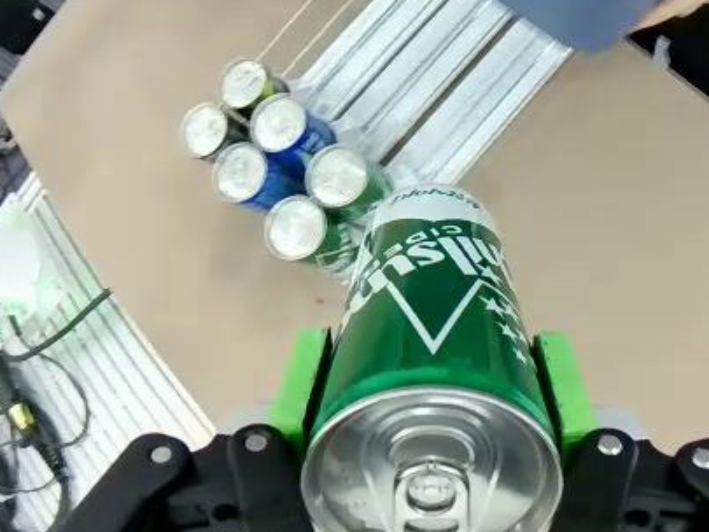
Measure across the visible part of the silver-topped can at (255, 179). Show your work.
Physical span: about 4.3 cm
Endpoints: (238, 202), (269, 161)
Span in pixels = sqrt((269 - 238)^2 + (202 - 161)^2) = 51 px
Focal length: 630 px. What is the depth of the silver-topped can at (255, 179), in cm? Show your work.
Distance from the camera = focal length * physical span / span in pixels = 630 * 4.3 / 51 = 53.1 cm
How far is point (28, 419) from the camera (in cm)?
80.8
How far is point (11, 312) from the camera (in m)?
0.834
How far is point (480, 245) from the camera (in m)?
0.164
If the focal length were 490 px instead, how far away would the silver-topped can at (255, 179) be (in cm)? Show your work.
Distance from the camera = focal length * physical span / span in pixels = 490 * 4.3 / 51 = 41.3 cm
